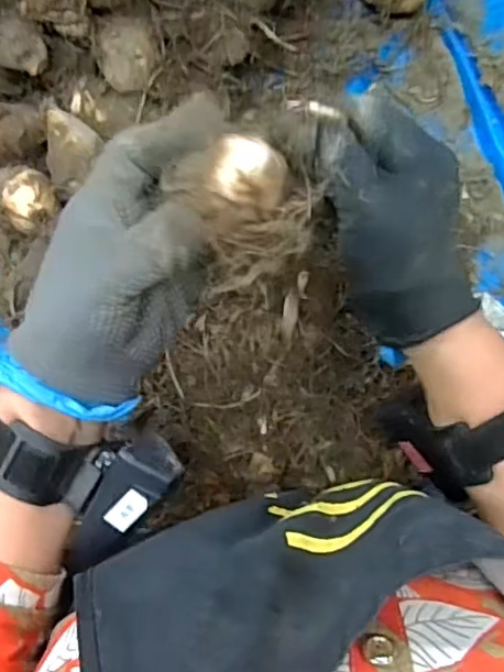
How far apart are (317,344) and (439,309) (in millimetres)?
133

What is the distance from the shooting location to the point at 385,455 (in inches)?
18.41

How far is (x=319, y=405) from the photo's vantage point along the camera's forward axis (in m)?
0.449

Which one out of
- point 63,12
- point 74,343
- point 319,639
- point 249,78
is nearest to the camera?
point 319,639

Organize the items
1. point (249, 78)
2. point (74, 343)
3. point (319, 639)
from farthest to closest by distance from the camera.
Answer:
1. point (249, 78)
2. point (74, 343)
3. point (319, 639)

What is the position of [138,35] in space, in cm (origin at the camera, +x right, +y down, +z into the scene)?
(-7.0, -18.2, 43.2)

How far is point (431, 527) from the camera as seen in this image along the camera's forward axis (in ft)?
0.773

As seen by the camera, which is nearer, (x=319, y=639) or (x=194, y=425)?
(x=319, y=639)

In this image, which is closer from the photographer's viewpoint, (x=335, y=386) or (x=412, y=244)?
(x=412, y=244)

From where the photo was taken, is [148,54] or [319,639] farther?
[148,54]

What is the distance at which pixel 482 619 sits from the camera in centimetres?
24.8

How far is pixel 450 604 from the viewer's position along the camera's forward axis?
25.9 cm

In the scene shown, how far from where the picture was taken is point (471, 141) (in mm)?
497

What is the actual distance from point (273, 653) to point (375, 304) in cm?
16.9

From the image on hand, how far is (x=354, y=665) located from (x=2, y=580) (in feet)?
0.590

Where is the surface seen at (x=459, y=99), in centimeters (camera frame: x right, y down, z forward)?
(14.8, -16.6, 49.4)

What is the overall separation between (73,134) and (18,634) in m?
0.299

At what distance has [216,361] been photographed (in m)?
0.451

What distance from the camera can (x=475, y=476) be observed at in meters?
0.338

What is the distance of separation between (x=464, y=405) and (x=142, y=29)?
0.300 metres

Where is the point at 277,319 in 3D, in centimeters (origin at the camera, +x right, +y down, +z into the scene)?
(1.7, -0.9, 43.7)

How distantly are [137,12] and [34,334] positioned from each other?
232 mm

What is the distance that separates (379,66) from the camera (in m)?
0.496
